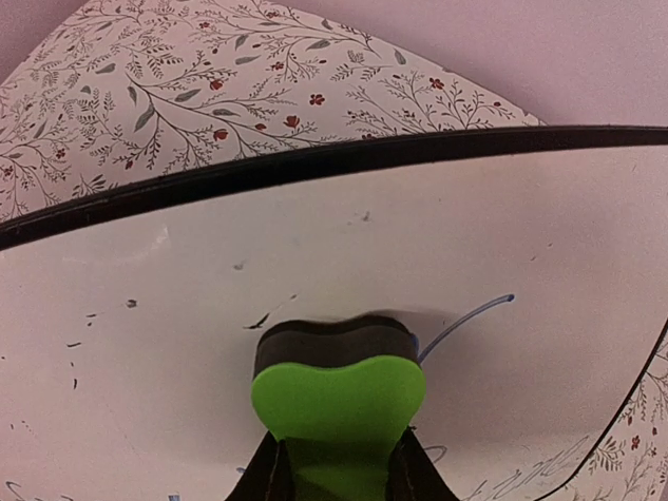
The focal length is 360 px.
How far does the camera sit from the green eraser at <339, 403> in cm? 7.2 centimeters
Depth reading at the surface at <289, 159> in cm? 6.6 centimeters
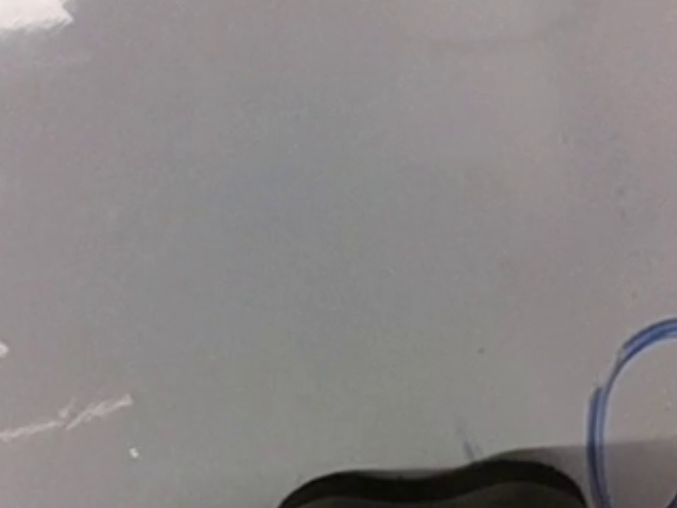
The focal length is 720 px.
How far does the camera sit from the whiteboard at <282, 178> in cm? 7.0 centimeters
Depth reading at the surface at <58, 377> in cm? 7.9 centimeters
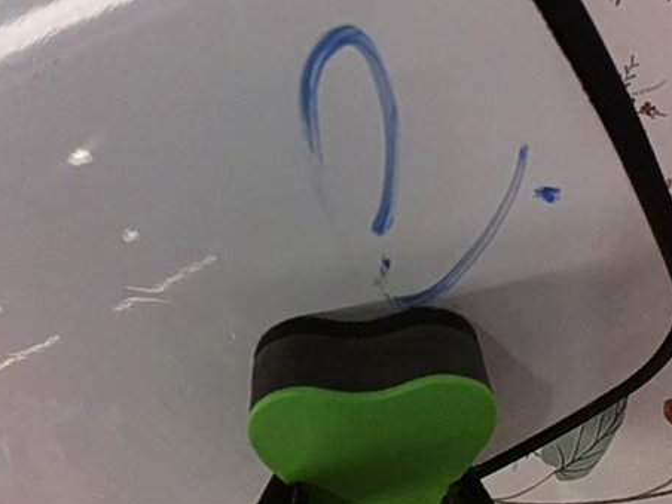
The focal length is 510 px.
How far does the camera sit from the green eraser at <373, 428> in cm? 7.4 centimeters
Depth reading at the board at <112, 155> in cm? 7.2 centimeters
